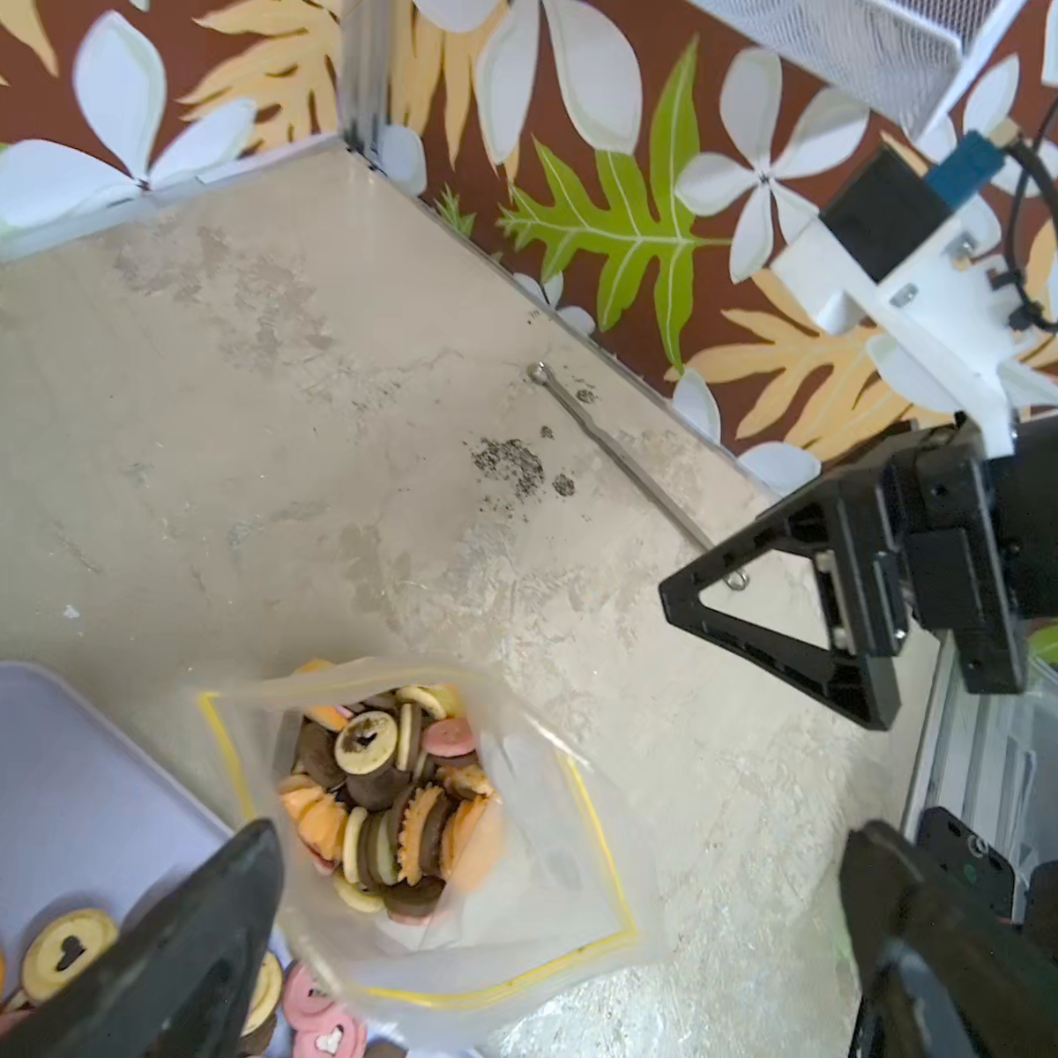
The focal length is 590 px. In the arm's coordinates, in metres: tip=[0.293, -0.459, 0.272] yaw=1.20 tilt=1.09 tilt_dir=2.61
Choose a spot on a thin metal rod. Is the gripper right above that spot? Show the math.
Thin metal rod: at (540, 372)
Where the gripper would land: (416, 922)
Error right in the image ≈ 0.052 m
Error up in the image ≈ 0.376 m
Image right, in the arm's axes = (cos(yaw), sin(yaw)) = (cos(1.20), sin(1.20)) = (0.362, 0.932)
Image up, in the arm's axes = (-sin(yaw), cos(yaw)) = (-0.932, 0.362)
Move = error right · image right + error up · image up = 0.052 · (0.362, 0.932) + 0.376 · (-0.932, 0.362) = (-0.332, 0.185) m
Target = tip + move = (0.293, -0.459) + (-0.332, 0.185) = (-0.039, -0.274) m
Length of the move = √((-0.332)² + 0.185²) = 0.380 m
Lined up (within 0.02 m)? 0.380 ≥ 0.02, so no
